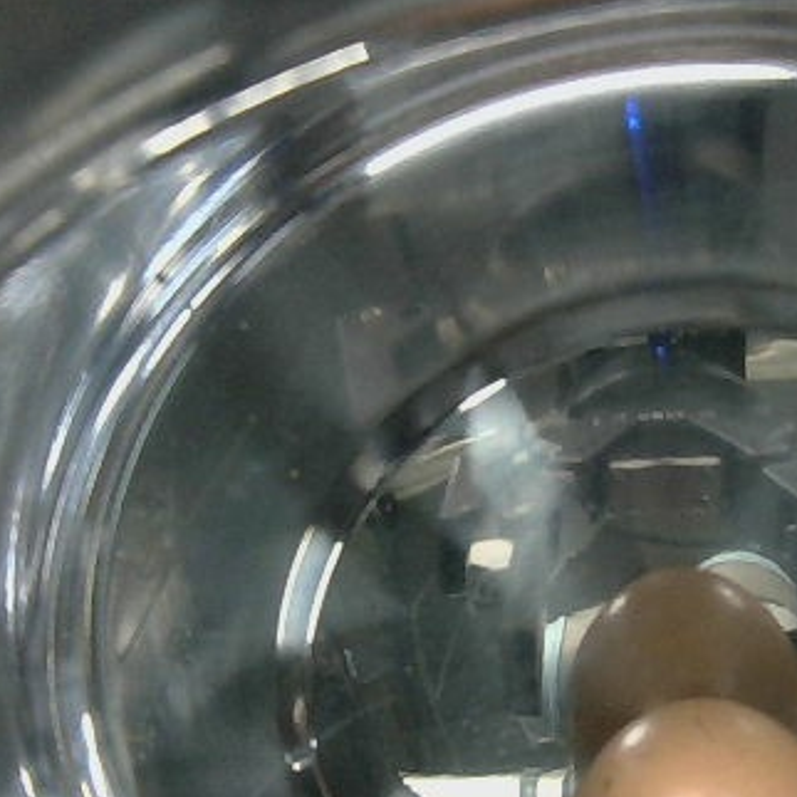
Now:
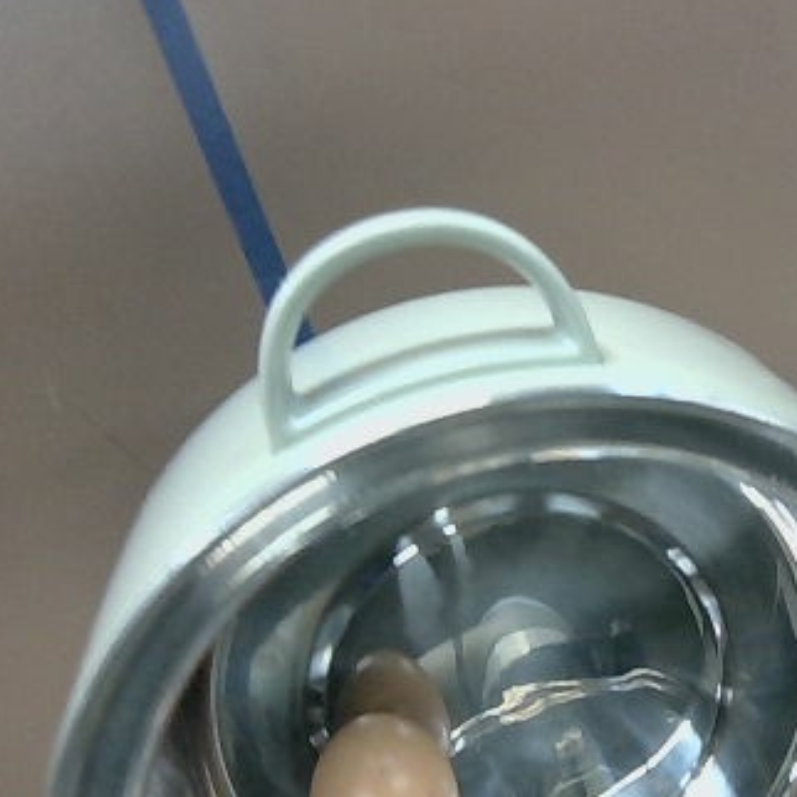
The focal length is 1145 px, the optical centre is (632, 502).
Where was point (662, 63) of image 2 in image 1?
out of view
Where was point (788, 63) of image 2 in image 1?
out of view
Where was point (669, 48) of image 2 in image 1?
out of view
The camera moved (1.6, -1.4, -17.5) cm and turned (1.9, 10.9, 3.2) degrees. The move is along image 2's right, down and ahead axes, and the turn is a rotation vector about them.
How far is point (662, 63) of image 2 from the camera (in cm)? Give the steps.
Match in image 1: out of view, so can't triangulate
Depth ~ 34.3 cm
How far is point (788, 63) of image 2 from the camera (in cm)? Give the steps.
Match in image 1: out of view, so can't triangulate
Depth ~ 35.1 cm
